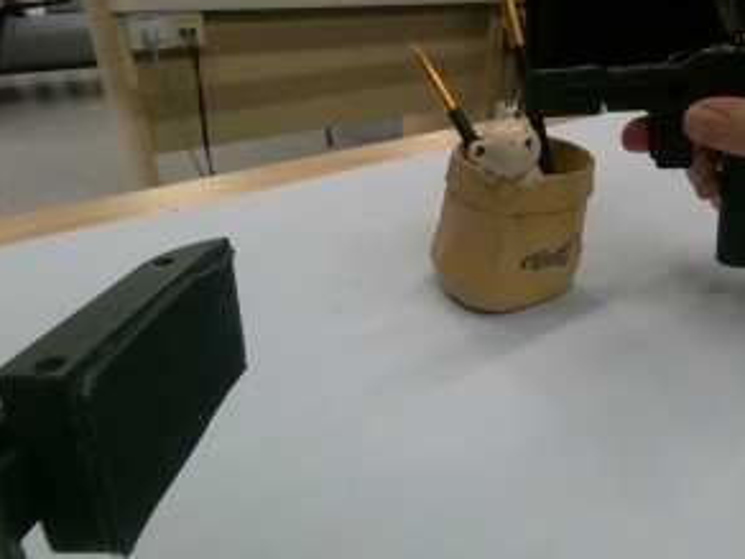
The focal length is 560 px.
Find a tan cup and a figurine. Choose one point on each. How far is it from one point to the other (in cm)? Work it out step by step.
Tan cup: at (508, 233), depth ≈ 27.4 cm
Figurine: at (503, 154), depth ≈ 24.9 cm
Gap across the image ≈ 3.5 cm
Depth gap = 27.4 − 24.9 = 2.5 cm
Straight-line distance = √(gap across the image² + depth gap²) = √(3.5² + 2.5²) = 4.3 cm
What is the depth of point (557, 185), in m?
0.270
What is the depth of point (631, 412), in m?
0.240
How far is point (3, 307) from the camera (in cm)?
28.5
